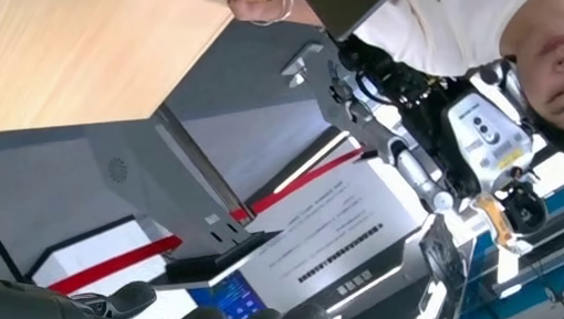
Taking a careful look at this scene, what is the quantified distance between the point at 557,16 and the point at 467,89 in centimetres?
128.2

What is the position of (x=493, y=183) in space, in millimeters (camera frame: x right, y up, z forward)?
(837, -104, 2045)

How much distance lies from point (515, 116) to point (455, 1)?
1.35m

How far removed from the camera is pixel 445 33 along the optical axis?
38.14 inches

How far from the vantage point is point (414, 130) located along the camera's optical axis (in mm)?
2194

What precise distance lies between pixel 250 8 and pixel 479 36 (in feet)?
1.63

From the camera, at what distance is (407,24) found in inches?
36.53

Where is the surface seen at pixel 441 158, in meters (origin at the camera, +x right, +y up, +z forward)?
(0.663, -0.001, 2.134)

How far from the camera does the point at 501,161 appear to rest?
2.02 m

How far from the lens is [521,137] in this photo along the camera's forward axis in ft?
6.69

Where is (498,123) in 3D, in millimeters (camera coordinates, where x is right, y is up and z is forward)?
(845, 138, 2046)

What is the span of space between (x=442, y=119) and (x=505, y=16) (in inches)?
46.70

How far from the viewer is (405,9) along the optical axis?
926mm

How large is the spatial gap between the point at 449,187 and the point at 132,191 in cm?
129.3

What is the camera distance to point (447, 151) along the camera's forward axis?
211.1 cm

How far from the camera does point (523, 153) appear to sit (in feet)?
6.67

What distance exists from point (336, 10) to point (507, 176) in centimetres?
192.6

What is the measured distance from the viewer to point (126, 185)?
1.61 m
